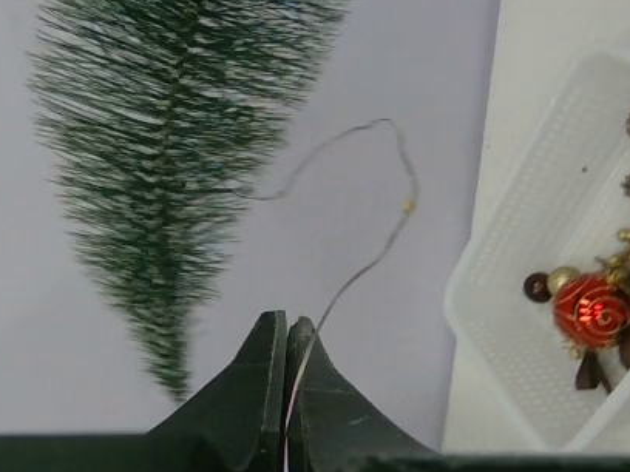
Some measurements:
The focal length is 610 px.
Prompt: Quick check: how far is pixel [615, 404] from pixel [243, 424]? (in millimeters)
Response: 513 millimetres.

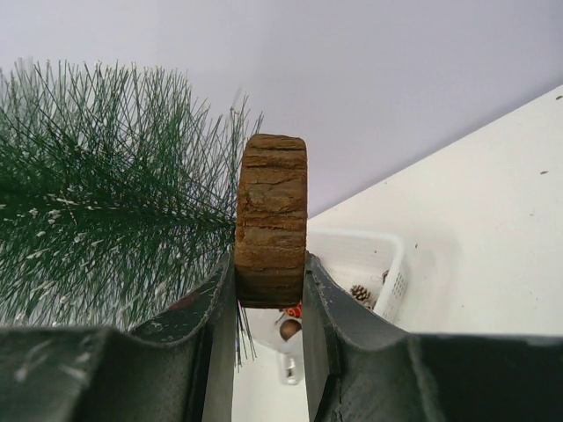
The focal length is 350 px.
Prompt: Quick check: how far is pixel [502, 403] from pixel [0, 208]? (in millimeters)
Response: 192 millimetres.

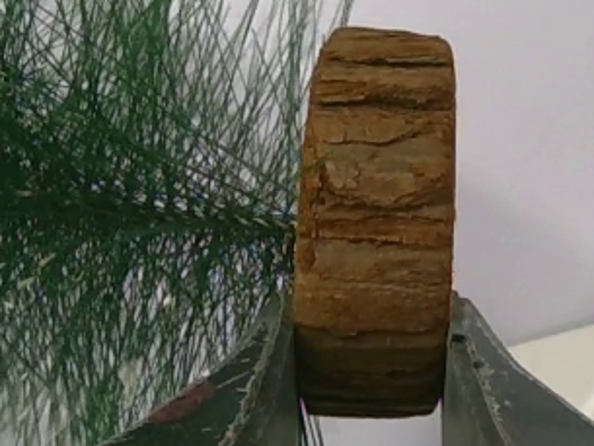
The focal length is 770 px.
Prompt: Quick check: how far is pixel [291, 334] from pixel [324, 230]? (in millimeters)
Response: 17 millimetres.

